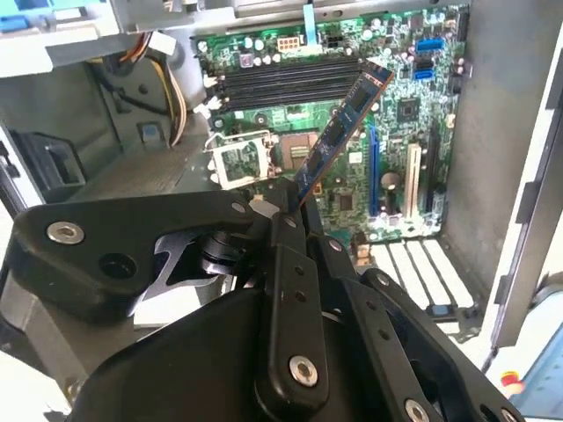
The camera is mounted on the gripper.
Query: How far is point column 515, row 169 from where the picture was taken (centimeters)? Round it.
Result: 26
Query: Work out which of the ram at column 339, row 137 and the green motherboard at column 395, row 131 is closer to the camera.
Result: ram
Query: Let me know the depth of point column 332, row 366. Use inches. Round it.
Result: 3
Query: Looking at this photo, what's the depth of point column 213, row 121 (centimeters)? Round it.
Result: 35
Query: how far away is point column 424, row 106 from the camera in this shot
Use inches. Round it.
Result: 13
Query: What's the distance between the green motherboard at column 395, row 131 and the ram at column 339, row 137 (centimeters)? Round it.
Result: 24
